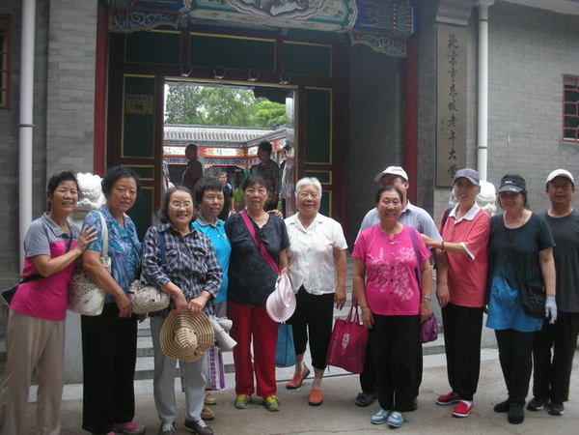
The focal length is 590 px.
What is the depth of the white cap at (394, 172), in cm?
404.0
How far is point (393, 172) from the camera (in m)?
3.98
